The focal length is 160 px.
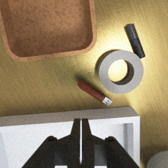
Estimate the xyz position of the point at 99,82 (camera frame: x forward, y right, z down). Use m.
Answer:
(0.221, 0.021, -0.002)

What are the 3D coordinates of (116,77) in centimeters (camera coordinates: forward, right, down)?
(21.9, 4.5, -0.9)

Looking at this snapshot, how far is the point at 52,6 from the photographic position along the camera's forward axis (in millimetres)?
195

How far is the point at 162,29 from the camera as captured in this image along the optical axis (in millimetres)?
205

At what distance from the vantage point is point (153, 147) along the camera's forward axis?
245 mm

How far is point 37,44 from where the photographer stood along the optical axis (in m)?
0.205

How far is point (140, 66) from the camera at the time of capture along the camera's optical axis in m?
0.197

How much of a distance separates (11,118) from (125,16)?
0.203m

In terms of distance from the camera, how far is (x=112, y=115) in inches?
8.15

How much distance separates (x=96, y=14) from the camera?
0.200 m

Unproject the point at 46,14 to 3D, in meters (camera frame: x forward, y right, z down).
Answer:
(0.197, -0.047, -0.086)

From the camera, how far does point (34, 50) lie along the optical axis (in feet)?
0.679

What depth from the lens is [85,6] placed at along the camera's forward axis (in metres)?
0.195
